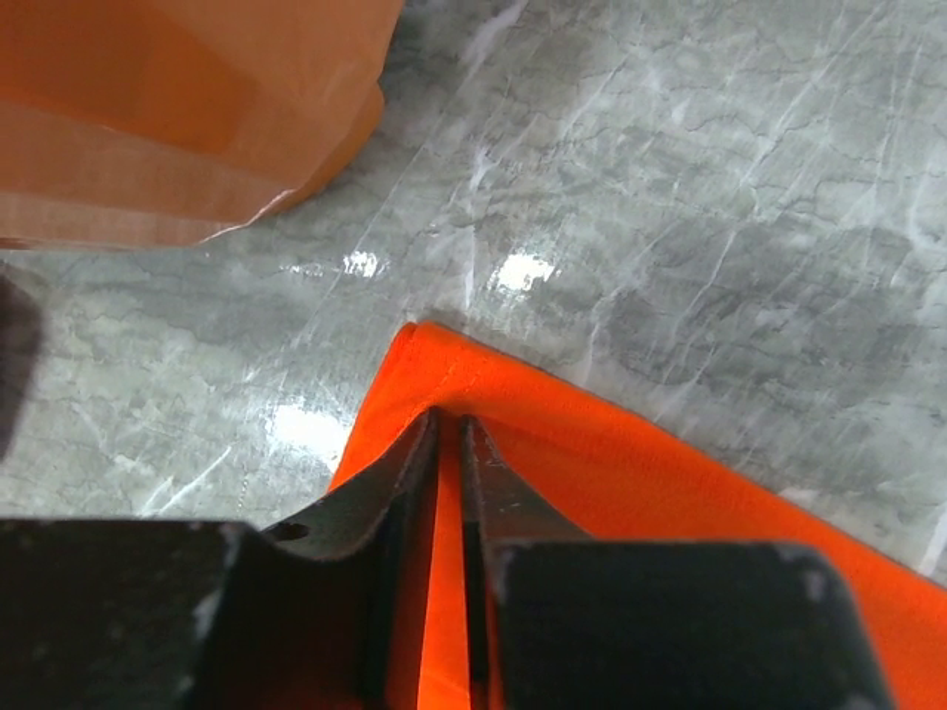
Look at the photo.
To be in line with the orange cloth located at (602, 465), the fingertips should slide 3.9 centimeters right.
